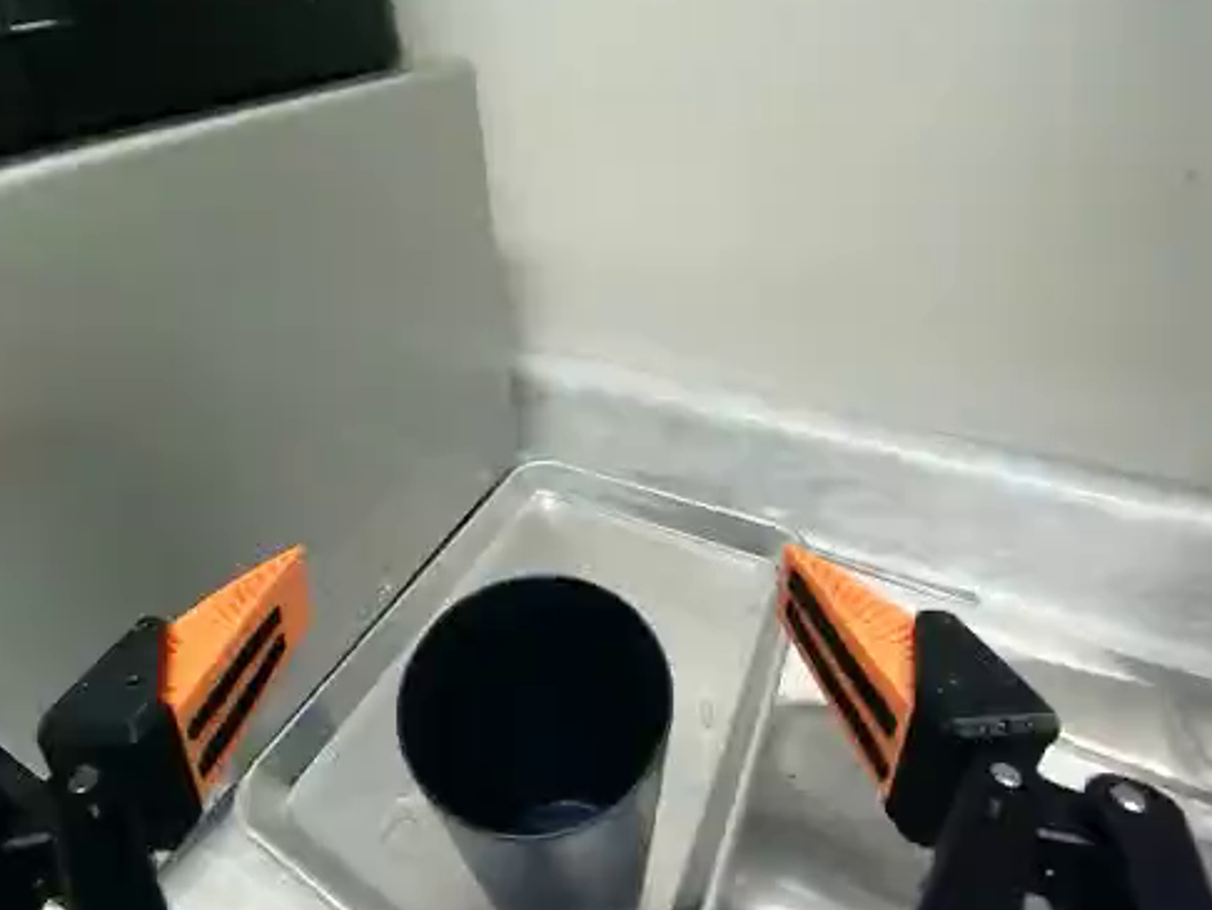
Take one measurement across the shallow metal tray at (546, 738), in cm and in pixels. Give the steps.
Real size ~ 23.8 cm
Edges: (336, 672), (742, 801)
Size in pixels = sqrt((742 - 336)**2 + (801 - 672)**2) = 426 px
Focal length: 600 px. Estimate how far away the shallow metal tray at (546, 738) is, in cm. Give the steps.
Distance from the camera = focal length * real size / size in pixels = 600 * 23.8 / 426 = 33.5 cm
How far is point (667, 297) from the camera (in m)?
0.440
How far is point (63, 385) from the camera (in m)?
0.202
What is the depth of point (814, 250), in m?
0.373
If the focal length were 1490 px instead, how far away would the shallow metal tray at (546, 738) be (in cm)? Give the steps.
Distance from the camera = focal length * real size / size in pixels = 1490 * 23.8 / 426 = 83.2 cm
